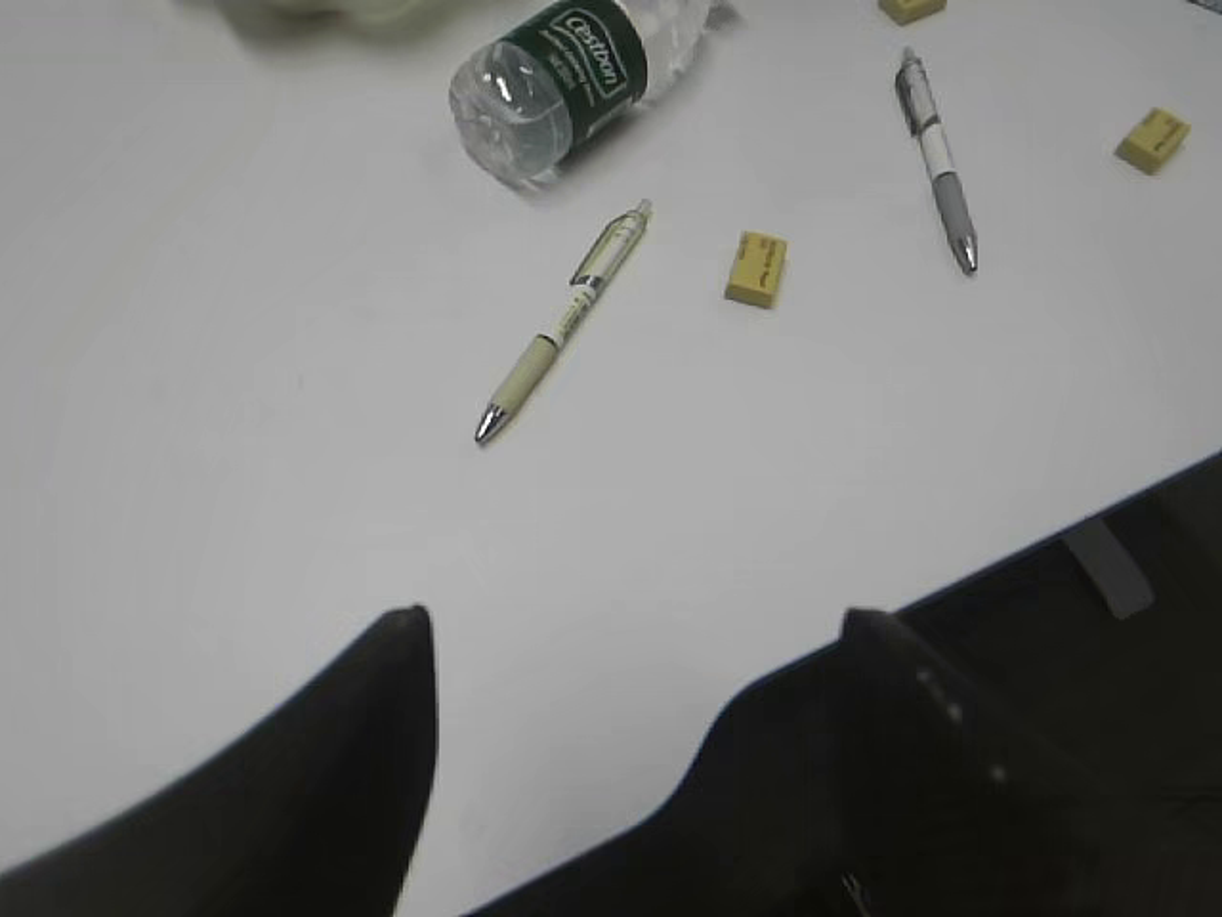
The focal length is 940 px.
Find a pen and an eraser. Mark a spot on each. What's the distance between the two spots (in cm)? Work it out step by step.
Pen: pixel (613, 247), depth ≈ 42.4 cm
Eraser: pixel (753, 285), depth ≈ 41.2 cm
Offset in the image plane ≈ 6.4 cm
Depth offset = 42.4 − 41.2 = 1.2 cm
Total distance = √(offset in the image plane² + depth offset²) = √(6.4² + 1.2²) = 6.5 cm
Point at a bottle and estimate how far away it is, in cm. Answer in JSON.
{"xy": [545, 86], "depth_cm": 41.4}
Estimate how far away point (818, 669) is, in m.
0.35
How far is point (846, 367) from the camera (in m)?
0.41
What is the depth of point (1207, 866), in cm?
6.7
